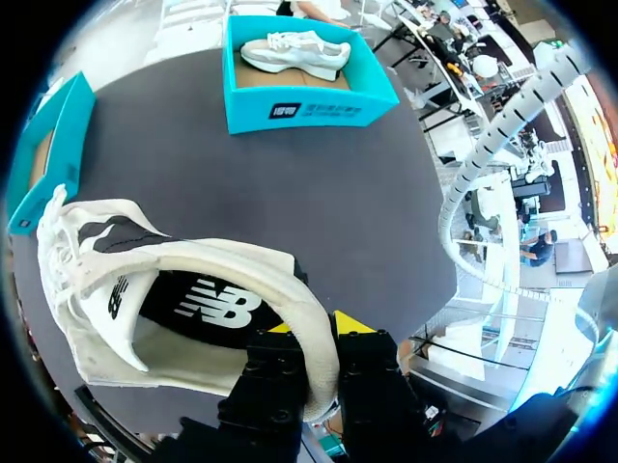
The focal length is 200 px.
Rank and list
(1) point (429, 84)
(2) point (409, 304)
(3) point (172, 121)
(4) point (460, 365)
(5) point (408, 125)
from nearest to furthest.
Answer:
(3) point (172, 121), (2) point (409, 304), (5) point (408, 125), (4) point (460, 365), (1) point (429, 84)

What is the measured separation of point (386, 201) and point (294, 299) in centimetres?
49.3

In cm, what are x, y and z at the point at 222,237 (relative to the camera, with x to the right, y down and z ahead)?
(-18.6, 0.1, 34.6)

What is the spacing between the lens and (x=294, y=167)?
0.414 meters

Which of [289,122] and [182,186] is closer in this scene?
[182,186]

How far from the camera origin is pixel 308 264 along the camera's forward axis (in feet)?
1.372

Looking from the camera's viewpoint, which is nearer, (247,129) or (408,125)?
(247,129)

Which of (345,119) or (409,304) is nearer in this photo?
(345,119)

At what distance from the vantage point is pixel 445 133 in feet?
5.689

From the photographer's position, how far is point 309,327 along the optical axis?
7.6cm

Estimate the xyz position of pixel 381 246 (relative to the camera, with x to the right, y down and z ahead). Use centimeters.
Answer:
(15.1, 2.4, 50.5)

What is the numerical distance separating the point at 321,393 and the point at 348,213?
418mm

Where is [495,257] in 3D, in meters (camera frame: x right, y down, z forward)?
(1.218, 0.140, 1.043)

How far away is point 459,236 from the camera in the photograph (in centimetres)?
206.2

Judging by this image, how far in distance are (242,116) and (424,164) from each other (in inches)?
23.24

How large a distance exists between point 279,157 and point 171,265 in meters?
0.374

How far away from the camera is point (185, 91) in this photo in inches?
11.74

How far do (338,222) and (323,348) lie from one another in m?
0.389

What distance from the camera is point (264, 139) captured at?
385mm

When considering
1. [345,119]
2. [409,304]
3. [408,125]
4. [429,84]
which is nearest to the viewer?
[345,119]

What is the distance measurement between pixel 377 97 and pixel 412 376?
2073mm

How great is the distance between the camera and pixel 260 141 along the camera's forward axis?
38.1 cm

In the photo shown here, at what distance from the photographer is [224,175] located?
35.0cm
